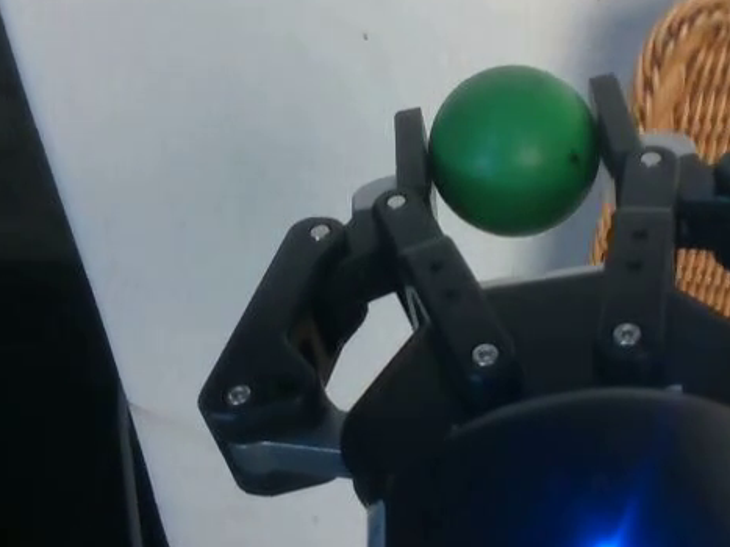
Does the spot at (44, 119) or the ball at (511, 150) sit farther from the camera? -> the spot at (44, 119)
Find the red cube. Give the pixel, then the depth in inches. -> This photo doesn't show any red cube.
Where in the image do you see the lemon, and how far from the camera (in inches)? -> I can't answer that: there isn't a lemon in the photo.
Relative to the spot at (239, 44), how far back does the spot at (171, 460) sit? -> Just about 8.5 inches.
